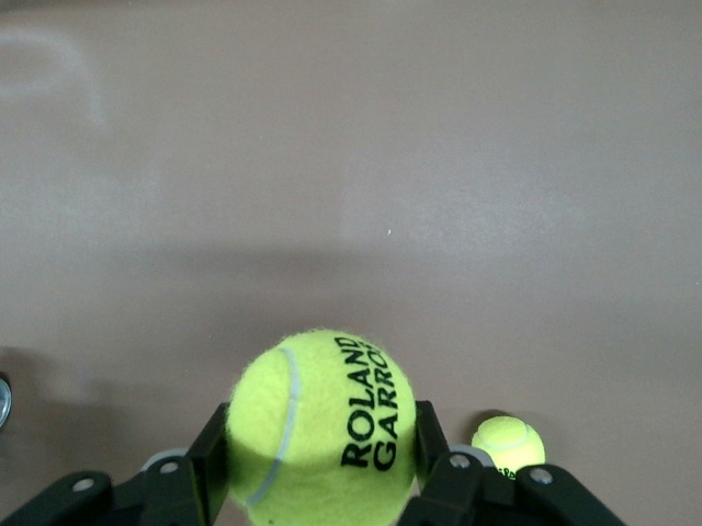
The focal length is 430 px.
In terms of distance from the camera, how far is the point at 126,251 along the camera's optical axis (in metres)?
0.47

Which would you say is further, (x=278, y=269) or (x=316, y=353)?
(x=278, y=269)

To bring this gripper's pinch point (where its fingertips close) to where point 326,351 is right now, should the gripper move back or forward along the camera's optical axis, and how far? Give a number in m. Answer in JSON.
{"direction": "back", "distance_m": 0.029}

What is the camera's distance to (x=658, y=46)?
16.15 inches

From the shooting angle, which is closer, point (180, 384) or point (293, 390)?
point (293, 390)

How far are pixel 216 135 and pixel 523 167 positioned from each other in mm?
324

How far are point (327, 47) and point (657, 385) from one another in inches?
19.17

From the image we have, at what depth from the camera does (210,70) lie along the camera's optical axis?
0.45m

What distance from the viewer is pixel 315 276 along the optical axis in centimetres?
45.6

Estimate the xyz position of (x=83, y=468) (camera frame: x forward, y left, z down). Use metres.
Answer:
(0.495, 0.318, 0.240)

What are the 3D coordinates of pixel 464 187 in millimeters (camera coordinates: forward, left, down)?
(436, -114, -79)

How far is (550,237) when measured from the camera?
1.415ft

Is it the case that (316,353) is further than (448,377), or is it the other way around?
(448,377)

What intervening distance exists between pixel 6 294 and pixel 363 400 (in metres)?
0.55

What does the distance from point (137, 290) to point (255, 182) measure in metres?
0.18

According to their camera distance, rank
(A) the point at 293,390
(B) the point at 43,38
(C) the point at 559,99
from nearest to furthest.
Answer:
1. (A) the point at 293,390
2. (C) the point at 559,99
3. (B) the point at 43,38

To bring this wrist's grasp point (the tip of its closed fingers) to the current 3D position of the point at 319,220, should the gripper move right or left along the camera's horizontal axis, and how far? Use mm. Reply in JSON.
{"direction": "left", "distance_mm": 25}

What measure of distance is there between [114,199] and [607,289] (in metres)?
0.54

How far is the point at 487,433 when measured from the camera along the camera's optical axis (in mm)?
411

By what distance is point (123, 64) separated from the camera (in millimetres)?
460

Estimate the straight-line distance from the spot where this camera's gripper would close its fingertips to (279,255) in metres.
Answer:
0.31

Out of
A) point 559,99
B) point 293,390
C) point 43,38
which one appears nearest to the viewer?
point 293,390

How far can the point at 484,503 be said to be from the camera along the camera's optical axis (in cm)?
10.2

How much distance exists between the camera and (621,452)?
0.44 meters

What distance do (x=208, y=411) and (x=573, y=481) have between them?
447 millimetres

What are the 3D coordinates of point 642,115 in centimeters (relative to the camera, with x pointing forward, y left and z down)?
(41.6, -28.6, -14.8)

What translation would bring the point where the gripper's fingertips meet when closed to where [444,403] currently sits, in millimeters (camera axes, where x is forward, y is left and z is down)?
(288, -108, 89)
